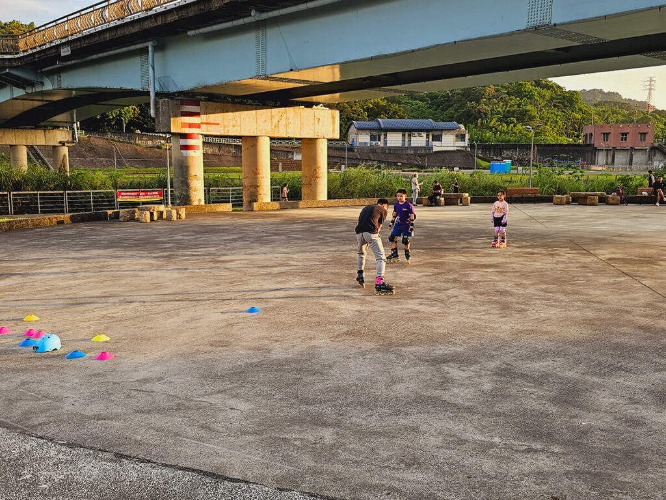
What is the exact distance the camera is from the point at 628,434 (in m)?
5.09

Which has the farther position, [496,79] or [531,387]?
[496,79]

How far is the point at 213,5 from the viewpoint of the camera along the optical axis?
2105 cm

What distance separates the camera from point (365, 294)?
35.3ft

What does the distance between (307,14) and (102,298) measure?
13.2m

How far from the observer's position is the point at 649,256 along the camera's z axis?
589 inches

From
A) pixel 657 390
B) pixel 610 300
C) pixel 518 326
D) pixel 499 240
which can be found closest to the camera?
pixel 657 390

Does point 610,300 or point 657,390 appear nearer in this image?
point 657,390

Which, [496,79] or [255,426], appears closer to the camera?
[255,426]

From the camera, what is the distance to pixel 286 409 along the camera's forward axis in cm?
563

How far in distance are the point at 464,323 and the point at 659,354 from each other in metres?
2.49

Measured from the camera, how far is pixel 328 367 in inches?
269

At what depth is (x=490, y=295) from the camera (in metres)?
10.6

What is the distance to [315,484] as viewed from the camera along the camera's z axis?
429 cm

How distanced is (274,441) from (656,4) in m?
12.1

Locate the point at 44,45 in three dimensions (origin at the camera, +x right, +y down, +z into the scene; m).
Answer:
(-14.93, -10.58, 31.36)

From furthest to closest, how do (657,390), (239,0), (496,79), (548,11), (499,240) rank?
(496,79)
(239,0)
(499,240)
(548,11)
(657,390)

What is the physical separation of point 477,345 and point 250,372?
2921 mm

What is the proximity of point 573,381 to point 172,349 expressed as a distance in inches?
184

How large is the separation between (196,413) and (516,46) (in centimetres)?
1443

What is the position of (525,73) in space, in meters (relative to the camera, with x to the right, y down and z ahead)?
(7.07, -6.47, 22.22)

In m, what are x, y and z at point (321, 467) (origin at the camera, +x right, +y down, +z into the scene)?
(-0.08, 1.62, 4.52)

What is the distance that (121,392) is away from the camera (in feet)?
19.9
